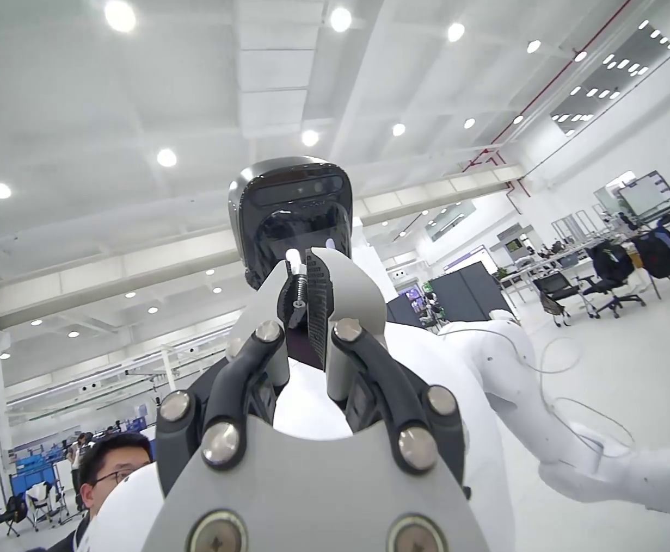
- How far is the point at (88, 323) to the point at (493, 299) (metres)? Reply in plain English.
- Around 7.03 m.
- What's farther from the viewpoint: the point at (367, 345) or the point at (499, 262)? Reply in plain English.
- Looks like the point at (499, 262).
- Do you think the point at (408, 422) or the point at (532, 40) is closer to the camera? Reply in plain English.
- The point at (408, 422) is the nearer one.
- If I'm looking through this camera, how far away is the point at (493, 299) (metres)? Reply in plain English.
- It's about 3.65 m away.
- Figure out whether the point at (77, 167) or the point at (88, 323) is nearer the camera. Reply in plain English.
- I'd say the point at (77, 167).
